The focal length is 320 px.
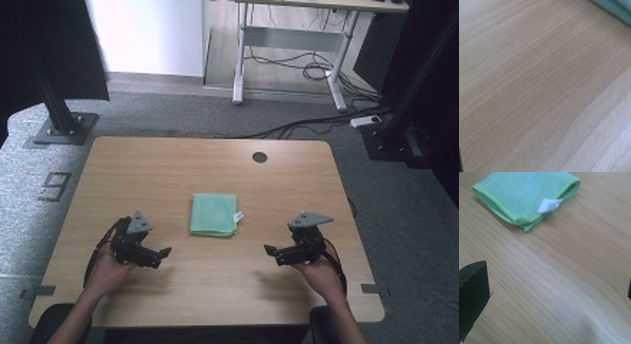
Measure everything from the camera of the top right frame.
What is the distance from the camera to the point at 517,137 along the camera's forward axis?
0.512 feet

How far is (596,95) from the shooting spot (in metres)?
0.162

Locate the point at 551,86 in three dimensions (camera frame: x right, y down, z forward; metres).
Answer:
(0.004, 0.001, 0.170)

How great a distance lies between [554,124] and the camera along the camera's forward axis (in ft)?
0.513

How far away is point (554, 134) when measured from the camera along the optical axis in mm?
153

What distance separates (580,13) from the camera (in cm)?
19.6

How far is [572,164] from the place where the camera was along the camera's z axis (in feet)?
0.470

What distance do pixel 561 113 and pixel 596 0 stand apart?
7.7 centimetres

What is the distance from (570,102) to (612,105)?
0.022m

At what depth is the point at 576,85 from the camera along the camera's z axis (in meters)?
0.167

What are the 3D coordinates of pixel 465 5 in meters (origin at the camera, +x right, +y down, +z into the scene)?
(-0.048, -0.050, 0.216)

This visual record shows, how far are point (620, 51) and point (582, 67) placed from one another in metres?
0.023

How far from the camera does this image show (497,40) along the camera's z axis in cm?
19.5

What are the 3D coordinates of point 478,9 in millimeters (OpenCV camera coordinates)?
(-40, -47, 212)

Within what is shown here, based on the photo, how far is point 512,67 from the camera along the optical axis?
0.594 ft
